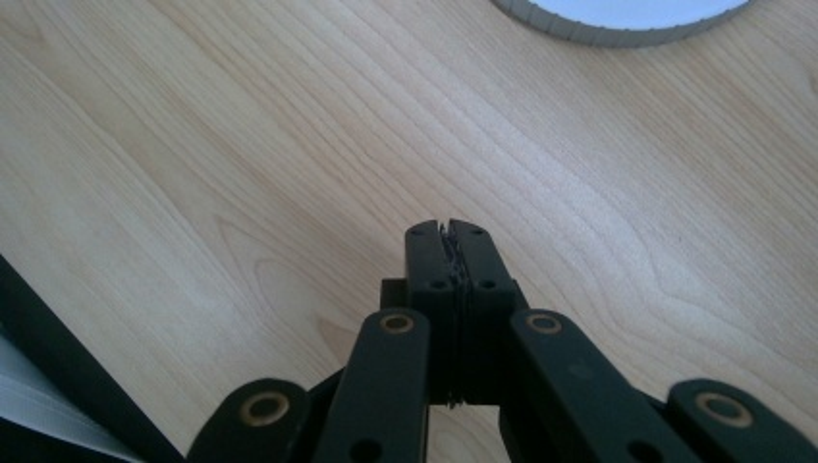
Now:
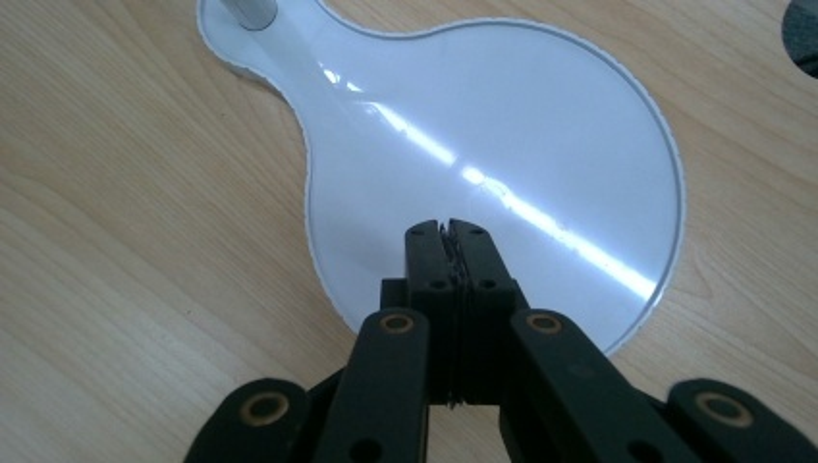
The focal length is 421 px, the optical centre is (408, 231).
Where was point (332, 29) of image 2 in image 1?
out of view
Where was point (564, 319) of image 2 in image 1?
on the gripper
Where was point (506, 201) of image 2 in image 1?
out of view
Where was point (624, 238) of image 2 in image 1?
out of view
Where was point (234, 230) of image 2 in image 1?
out of view
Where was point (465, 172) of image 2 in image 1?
out of view
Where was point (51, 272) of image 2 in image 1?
out of view
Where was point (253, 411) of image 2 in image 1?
on the gripper
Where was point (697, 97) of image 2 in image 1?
out of view
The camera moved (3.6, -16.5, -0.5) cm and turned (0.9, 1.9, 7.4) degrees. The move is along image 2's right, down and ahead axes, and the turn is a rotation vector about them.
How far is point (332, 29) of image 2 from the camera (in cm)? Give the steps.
In image 1: out of view, so can't triangulate
Depth ≈ 19.8 cm
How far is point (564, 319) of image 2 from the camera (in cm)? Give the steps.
In image 1: it moves with the camera, so can't triangulate
Depth ≈ 7.3 cm
